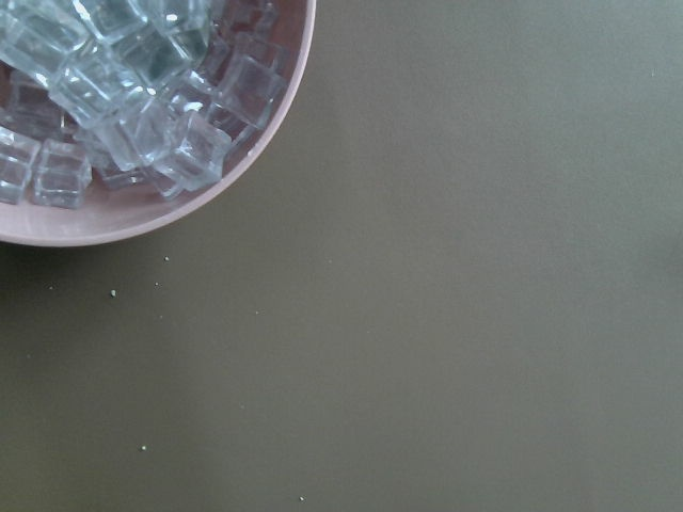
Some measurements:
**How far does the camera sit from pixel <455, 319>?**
12.4 inches

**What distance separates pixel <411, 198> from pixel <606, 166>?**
5.0 inches

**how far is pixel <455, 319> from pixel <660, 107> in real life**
7.2 inches

